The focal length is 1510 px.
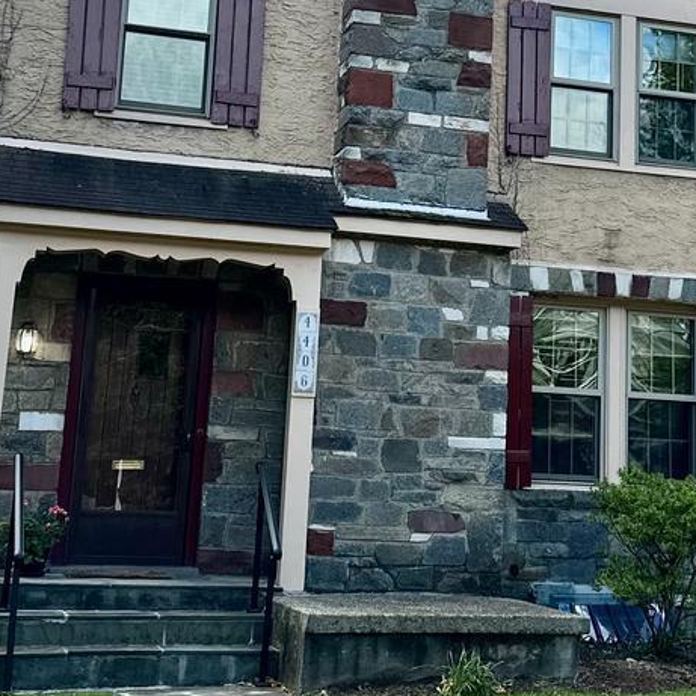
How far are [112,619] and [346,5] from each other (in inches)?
191

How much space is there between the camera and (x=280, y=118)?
37.8 feet

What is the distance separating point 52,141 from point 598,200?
4.33m

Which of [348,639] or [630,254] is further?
[630,254]

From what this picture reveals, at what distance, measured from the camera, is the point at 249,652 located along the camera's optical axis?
387 inches

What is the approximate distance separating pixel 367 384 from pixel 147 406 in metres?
1.61

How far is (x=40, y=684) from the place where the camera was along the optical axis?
31.1 ft

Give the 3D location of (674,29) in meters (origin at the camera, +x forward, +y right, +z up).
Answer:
(12.57, 2.80, 2.73)

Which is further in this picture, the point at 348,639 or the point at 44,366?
the point at 44,366

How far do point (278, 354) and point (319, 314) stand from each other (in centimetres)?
64

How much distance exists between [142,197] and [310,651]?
3.40 m

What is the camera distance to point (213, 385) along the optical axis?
443 inches

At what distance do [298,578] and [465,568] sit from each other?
4.25 feet

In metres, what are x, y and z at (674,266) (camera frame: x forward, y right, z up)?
(12.24, 2.68, 0.66)

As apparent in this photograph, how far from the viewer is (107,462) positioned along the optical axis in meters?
11.2

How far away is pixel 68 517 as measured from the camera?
11001 mm

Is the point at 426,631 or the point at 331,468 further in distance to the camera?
the point at 331,468

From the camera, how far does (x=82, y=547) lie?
11.1m

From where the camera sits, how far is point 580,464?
1208 centimetres

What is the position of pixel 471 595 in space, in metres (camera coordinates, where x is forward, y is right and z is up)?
(11.01, 0.90, -1.75)

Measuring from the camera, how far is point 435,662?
9240 mm
